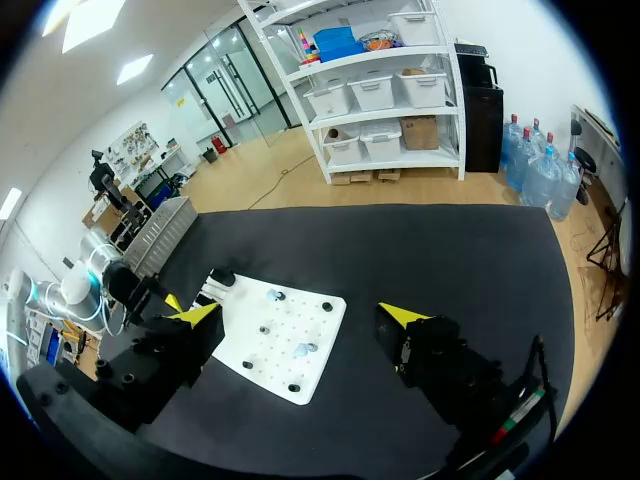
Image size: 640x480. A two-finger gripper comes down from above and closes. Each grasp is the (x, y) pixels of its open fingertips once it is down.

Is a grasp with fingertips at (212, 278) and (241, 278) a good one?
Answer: Yes

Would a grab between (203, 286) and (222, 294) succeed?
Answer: No

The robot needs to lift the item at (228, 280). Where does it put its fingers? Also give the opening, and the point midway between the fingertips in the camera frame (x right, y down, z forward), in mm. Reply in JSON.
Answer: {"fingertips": [[223, 298], [237, 265]], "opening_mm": 74, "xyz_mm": [-145, 91, 376]}

